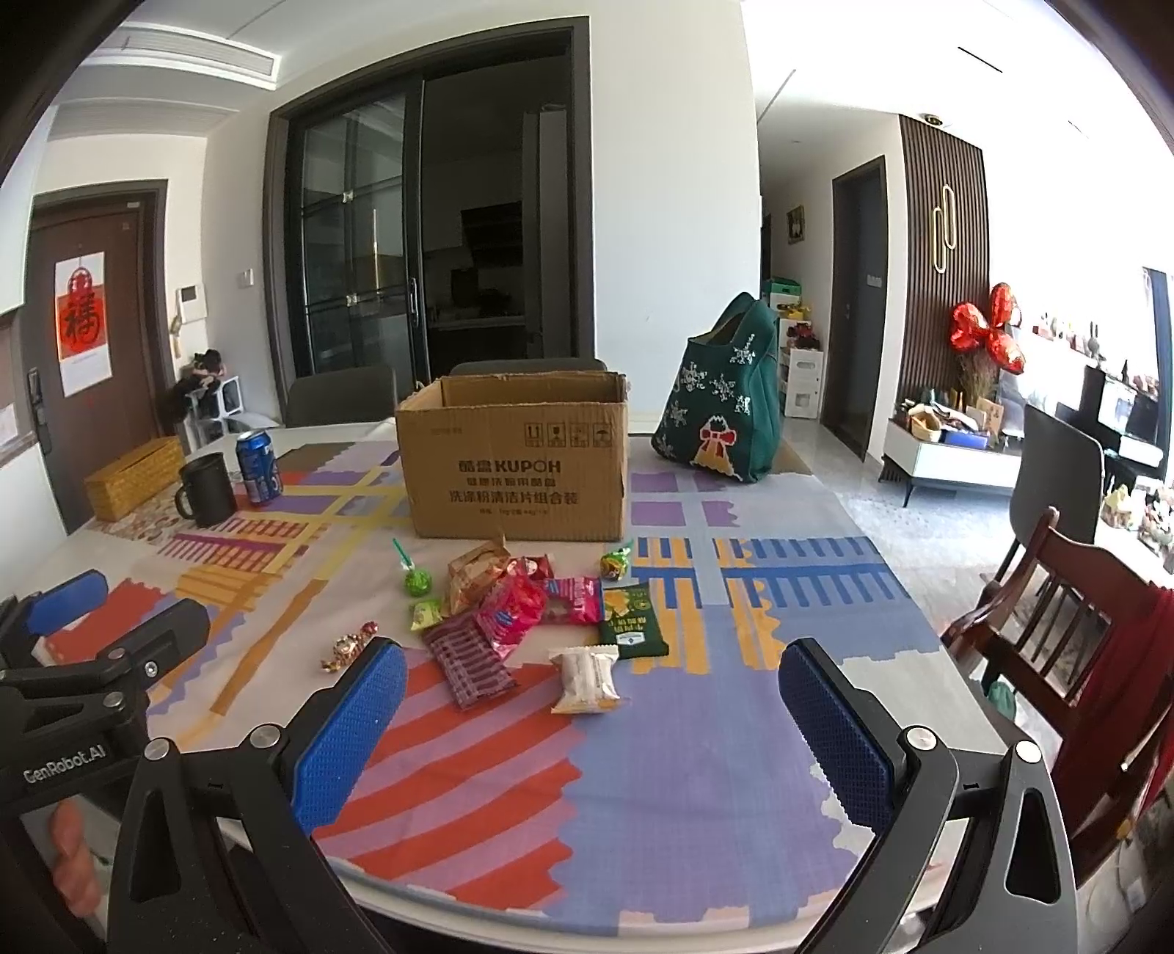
(1) At which pixel can you see a green bag, and how far away, in cm? Answer in JSON.
Solution: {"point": [723, 404], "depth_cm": 55.7}
(2) Point to a green lollipop, then give the depth in cm. Answer in JSON.
Solution: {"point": [415, 577], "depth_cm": 37.6}
(3) Is there a small lime-green sachet in this image? Answer in JSON.
Solution: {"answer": true}
(4) Locate a crinkled tan bag and estimate the distance from the camera (cm). Answer in JSON.
Solution: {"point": [478, 569], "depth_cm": 35.8}
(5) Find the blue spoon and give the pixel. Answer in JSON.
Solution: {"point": null}
